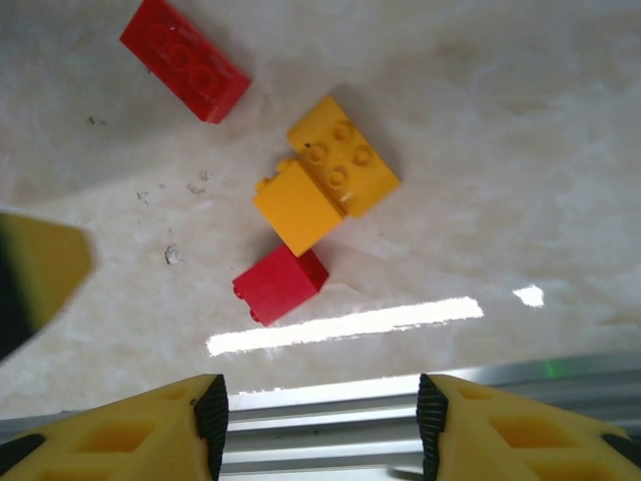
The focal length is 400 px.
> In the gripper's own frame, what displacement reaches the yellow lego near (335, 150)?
0.3 inches right, 1.1 inches up and 5.2 inches forward
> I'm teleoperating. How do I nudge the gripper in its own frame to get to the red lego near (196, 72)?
2.5 inches left, 2.5 inches up and 6.1 inches forward
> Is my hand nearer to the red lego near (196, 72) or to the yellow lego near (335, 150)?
yellow lego
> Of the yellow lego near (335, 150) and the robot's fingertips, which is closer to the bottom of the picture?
the robot's fingertips
